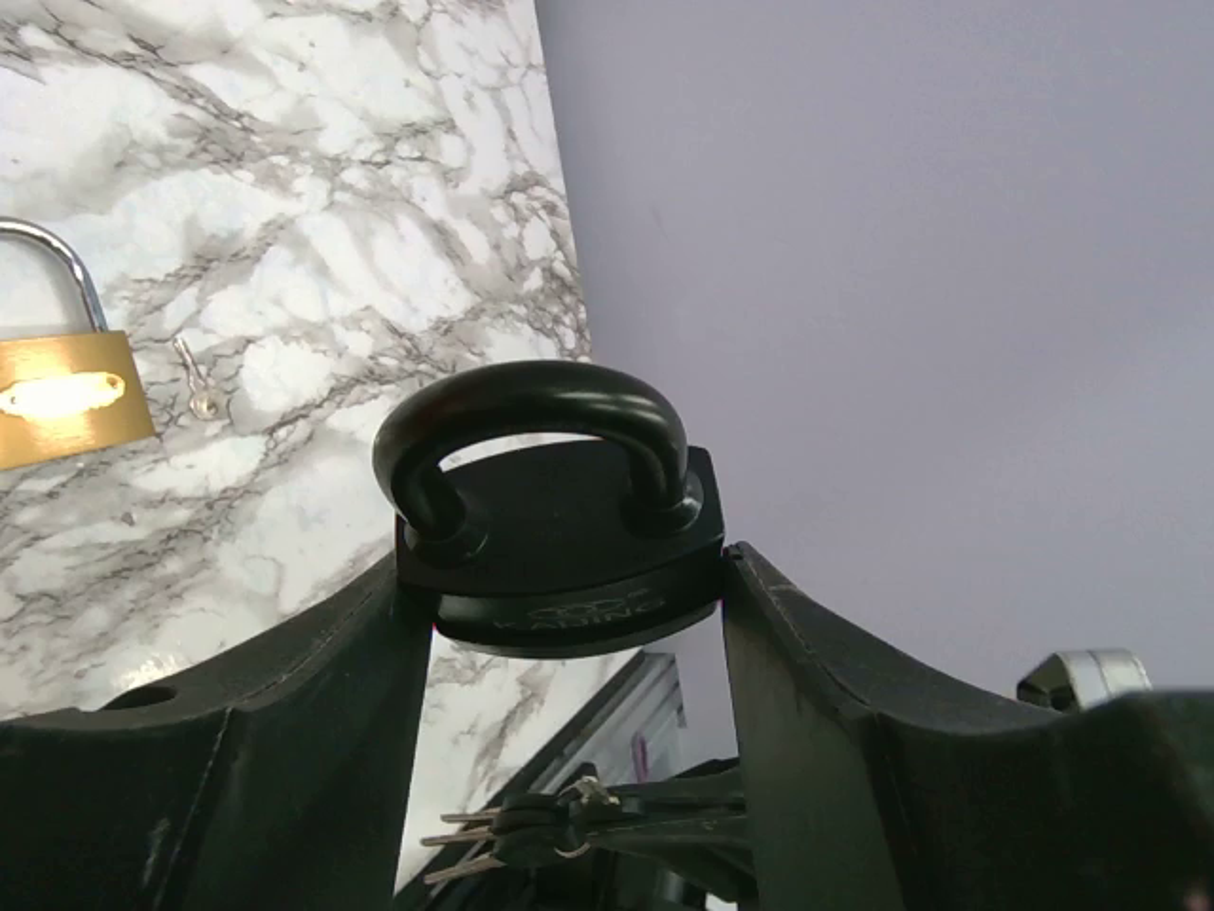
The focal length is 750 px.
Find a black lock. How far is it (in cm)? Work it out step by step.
Position in the image: (562, 549)
Endpoints: (396, 542), (711, 473)
Span in the image = √((711 - 396)² + (542 - 473)²) = 322 px
Physical span ≈ 5.1 cm
Distance from the camera = focal length × physical span / span in the image = 750 × 5.1 / 322 = 11.9 cm
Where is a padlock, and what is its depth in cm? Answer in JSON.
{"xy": [73, 399], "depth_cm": 31.3}
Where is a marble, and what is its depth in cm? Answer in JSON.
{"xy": [306, 188], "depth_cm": 45.4}
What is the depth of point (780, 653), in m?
0.092
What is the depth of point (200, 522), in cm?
37.6
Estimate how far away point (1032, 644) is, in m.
0.684
